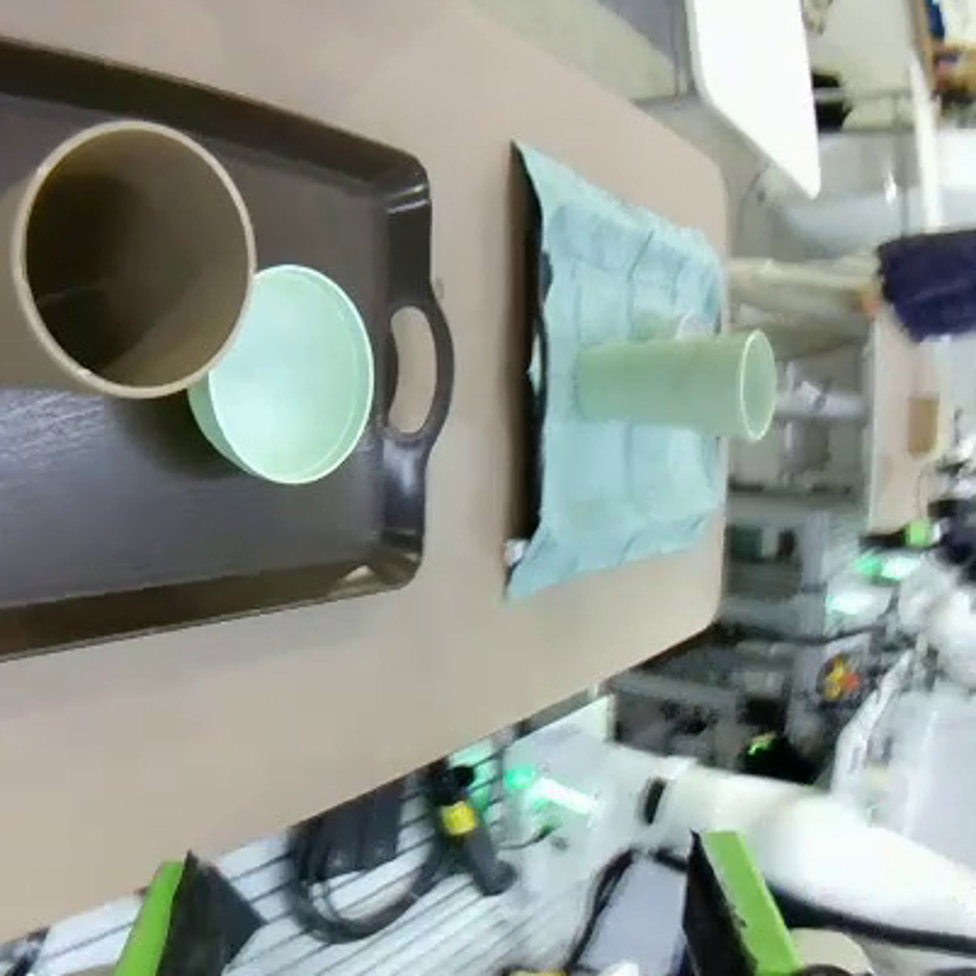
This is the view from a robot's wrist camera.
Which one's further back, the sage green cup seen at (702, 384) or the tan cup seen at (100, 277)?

the sage green cup

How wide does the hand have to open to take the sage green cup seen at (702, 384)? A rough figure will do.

7 centimetres

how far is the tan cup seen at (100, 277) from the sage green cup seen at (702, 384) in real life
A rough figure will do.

48 centimetres

